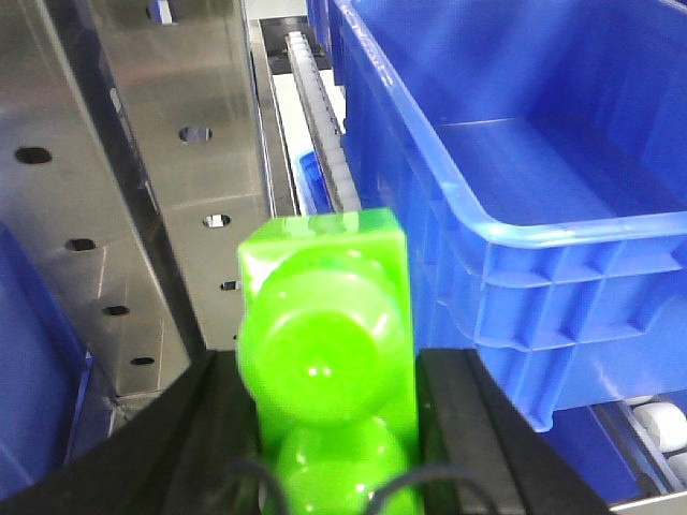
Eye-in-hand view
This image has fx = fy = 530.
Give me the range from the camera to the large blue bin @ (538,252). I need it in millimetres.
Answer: 244
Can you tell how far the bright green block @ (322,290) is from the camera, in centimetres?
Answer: 8.5
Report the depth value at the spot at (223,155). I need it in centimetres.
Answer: 22.5
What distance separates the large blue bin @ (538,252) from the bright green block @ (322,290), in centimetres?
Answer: 18.6
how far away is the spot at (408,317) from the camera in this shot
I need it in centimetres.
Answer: 9.0
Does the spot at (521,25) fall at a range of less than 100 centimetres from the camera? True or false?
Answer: true
